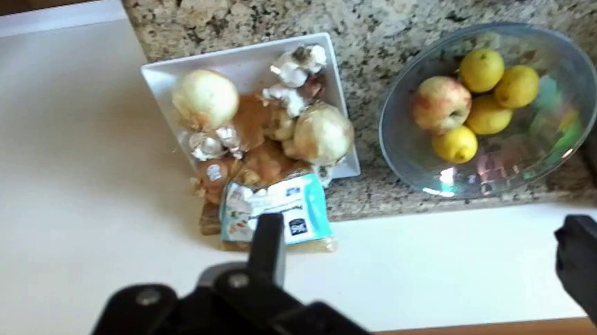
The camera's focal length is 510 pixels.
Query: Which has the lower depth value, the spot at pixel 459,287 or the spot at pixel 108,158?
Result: the spot at pixel 459,287
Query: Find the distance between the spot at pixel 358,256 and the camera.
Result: ~77.5 centimeters
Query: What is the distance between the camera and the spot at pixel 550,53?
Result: ~65.2 centimeters
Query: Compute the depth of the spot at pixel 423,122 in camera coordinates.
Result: ~71.3 centimeters
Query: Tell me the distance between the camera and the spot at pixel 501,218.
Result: ~77.2 centimeters
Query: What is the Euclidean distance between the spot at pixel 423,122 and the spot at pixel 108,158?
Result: ~66.0 centimeters
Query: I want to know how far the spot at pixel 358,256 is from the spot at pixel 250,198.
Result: ~18.8 centimeters
